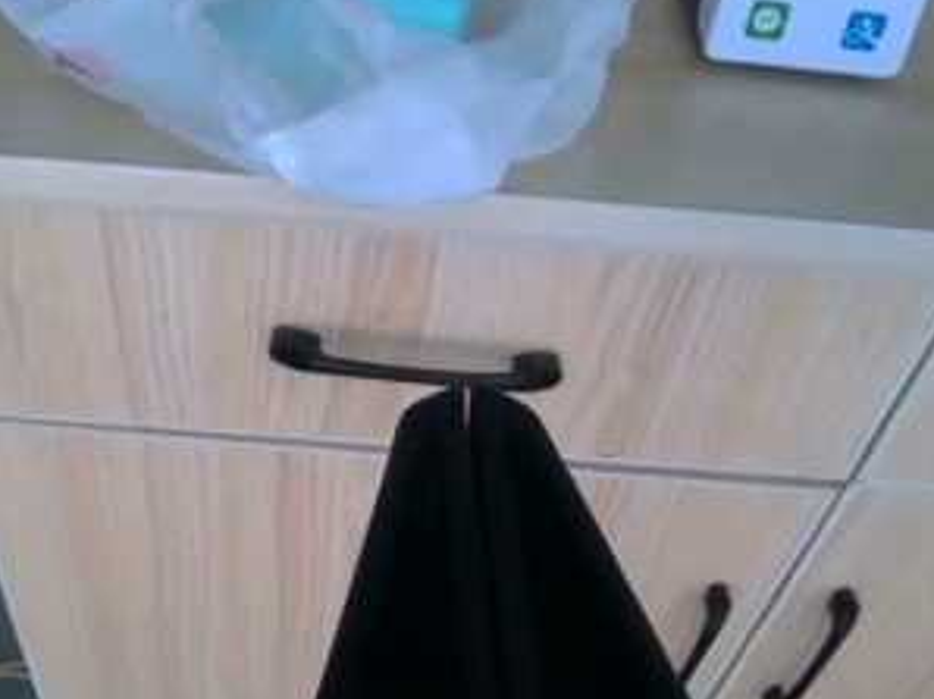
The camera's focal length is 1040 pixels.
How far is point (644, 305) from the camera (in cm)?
42.9
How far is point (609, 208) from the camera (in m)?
0.370
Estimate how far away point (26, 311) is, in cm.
45.6
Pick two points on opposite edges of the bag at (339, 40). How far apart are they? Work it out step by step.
True span ~ 20.4 cm
Edge pixels: (32, 40), (622, 40)
Apparent span = 622 - 32 = 590 px
